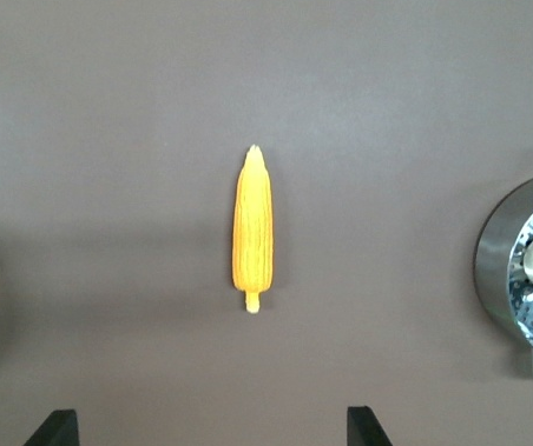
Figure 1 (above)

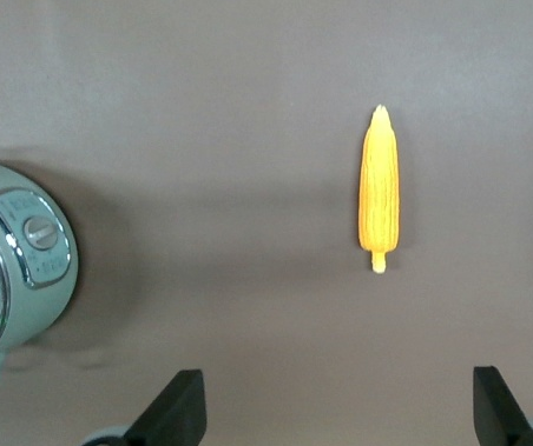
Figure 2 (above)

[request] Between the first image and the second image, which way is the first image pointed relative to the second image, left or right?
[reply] right
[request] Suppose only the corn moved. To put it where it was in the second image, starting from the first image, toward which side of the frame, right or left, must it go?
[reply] right
